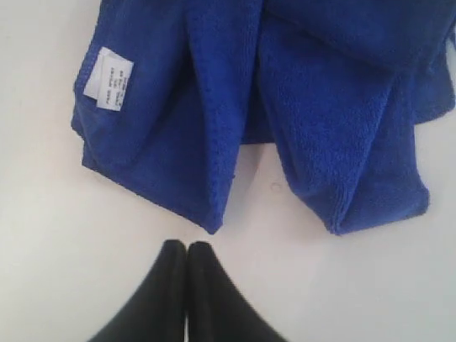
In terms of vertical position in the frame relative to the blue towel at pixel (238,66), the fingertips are further down.
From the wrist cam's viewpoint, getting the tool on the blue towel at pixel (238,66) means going up.
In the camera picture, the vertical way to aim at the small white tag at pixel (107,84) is up.
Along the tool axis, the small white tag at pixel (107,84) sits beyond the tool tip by 100 millimetres.
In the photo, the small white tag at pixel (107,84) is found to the left of the gripper.
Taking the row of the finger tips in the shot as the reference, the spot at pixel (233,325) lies below it.
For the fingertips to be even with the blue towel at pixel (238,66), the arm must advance 103 millimetres.
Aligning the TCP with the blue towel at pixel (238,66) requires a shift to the right.
